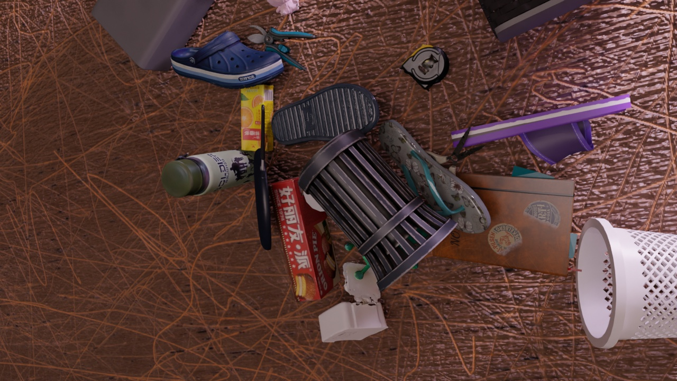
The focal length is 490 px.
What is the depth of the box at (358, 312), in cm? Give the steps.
Edge pixels: (352, 262), (352, 340)
Physical size parallel to the image plane ≈ 15.2 cm
Size in the image = 340 - 262 = 78 px
Distance = focal length * physical size / size in the image = 490 * 15.2 / 78 = 95.5 cm
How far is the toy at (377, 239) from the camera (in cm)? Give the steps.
Edge pixels: (420, 197), (355, 276)
Physical size parallel to the image plane ≈ 19.2 cm
Size in the image = sqrt((420 - 355)^2 + (276 - 197)^2) = 102 px
Distance = focal length * physical size / size in the image = 490 * 19.2 / 102 = 92.2 cm
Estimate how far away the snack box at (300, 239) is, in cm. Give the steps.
Edge pixels: (292, 178), (320, 299)
Physical size parallel to the image plane ≈ 24.5 cm
Size in the image = sqrt((320 - 292)^2 + (299 - 178)^2) = 124 px
Distance = focal length * physical size / size in the image = 490 * 24.5 / 124 = 96.8 cm
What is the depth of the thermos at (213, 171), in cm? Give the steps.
Edge pixels: (161, 180), (253, 167)
Physical size parallel to the image plane ≈ 18.2 cm
Size in the image = sqrt((253 - 161)^2 + (180 - 167)^2) = 93 px
Distance = focal length * physical size / size in the image = 490 * 18.2 / 93 = 95.9 cm
